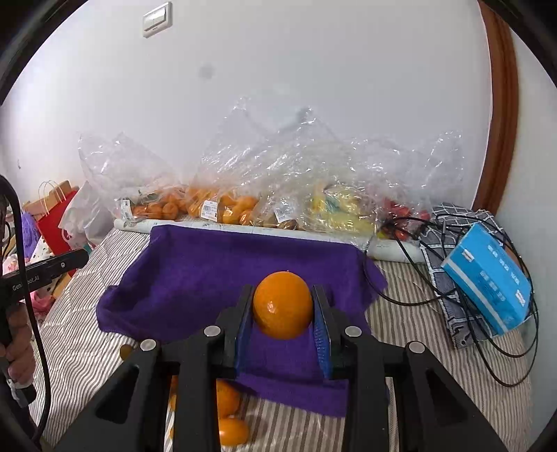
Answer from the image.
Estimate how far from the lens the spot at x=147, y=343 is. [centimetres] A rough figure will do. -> Roughly 6 centimetres from the viewpoint.
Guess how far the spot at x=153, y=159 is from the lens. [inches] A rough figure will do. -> About 15 inches from the camera.
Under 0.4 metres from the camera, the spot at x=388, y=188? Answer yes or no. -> Yes
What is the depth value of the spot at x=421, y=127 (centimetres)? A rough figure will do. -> About 33 centimetres.
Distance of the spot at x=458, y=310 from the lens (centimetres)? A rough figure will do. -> The depth is 21 centimetres.
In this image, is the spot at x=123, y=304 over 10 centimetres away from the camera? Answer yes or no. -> Yes
